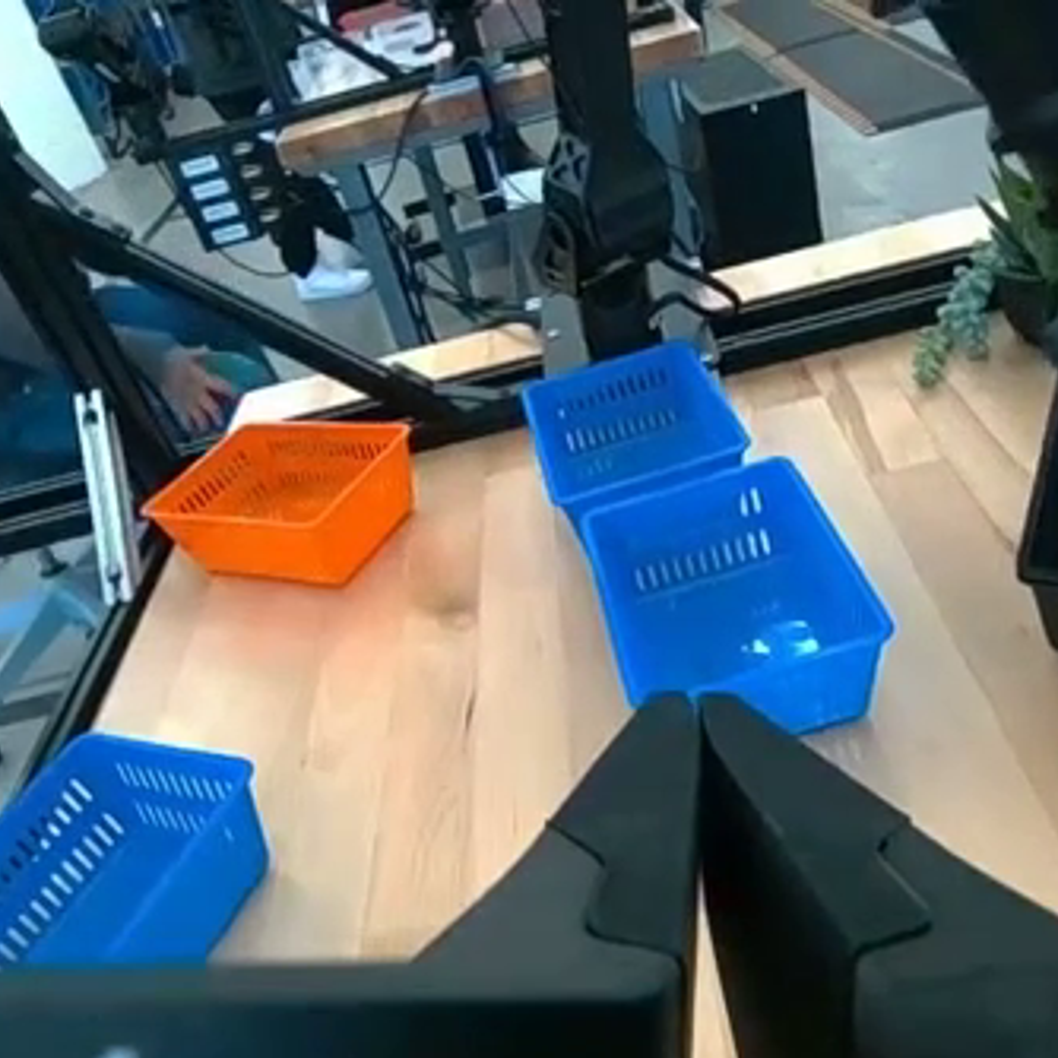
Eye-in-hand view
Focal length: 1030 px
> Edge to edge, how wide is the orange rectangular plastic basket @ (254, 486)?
~171 millimetres.
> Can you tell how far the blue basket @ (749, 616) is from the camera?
~531 millimetres.
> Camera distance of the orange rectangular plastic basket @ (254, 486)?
~722 millimetres.
